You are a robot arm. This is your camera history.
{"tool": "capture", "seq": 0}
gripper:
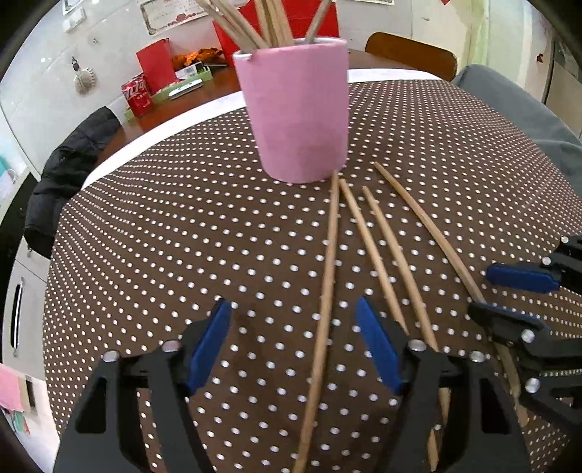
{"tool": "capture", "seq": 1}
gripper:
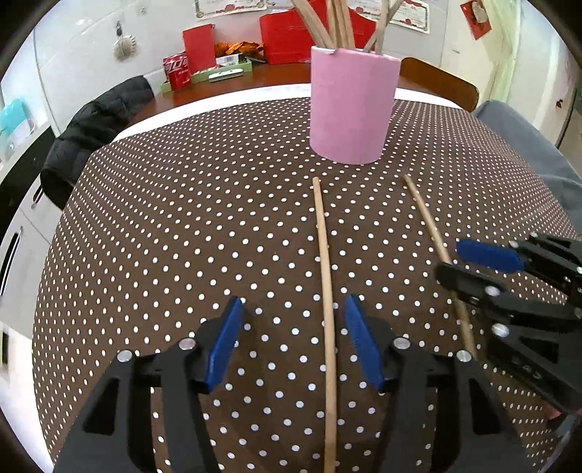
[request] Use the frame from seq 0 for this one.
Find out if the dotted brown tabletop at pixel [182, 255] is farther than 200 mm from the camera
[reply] no
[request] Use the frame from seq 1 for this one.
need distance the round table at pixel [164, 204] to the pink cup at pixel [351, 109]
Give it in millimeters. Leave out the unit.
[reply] 181
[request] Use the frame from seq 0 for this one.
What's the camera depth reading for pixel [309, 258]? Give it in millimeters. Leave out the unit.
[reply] 142
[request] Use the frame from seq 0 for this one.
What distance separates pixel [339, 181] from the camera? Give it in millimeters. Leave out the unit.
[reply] 173
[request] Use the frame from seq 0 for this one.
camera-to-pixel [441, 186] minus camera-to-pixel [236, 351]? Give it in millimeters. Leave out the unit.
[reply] 44
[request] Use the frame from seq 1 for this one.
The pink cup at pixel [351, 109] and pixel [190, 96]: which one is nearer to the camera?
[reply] pink cup at pixel [351, 109]
